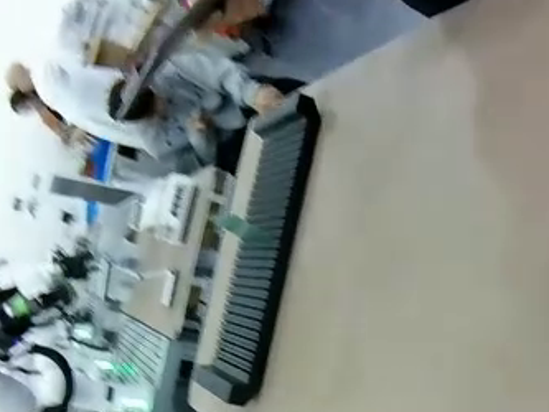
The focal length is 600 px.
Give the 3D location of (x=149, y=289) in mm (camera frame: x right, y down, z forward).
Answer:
(-517, 334, 2378)

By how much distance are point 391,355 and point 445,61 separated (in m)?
0.337

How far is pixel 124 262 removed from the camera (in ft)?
9.946

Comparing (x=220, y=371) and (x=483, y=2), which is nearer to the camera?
(x=483, y=2)

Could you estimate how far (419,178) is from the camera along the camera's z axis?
0.635 meters

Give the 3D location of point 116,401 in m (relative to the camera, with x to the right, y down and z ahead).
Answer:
(-0.564, 0.671, 1.947)

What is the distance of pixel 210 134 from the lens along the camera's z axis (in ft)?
8.840

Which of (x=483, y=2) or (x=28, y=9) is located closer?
(x=483, y=2)

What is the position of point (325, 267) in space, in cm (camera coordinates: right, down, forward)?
(6.7, 8.1, 77.1)

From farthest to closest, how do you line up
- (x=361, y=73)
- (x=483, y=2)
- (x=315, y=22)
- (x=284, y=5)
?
(x=284, y=5) → (x=315, y=22) → (x=361, y=73) → (x=483, y=2)

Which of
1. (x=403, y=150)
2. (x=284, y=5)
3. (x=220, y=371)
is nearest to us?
(x=403, y=150)

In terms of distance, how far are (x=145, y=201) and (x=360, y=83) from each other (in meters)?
2.128

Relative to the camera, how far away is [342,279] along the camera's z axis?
72.6 centimetres

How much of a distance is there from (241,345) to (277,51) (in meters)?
3.520

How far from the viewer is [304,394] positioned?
72.8 centimetres

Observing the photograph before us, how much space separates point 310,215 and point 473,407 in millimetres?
442

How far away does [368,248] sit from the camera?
0.690 m

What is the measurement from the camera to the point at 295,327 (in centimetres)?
79.9

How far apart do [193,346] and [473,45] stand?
5.217 ft

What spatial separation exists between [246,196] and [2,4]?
5080 millimetres

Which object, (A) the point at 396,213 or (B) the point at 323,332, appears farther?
(B) the point at 323,332

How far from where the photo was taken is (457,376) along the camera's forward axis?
0.490 metres

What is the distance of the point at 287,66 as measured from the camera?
12.769 feet
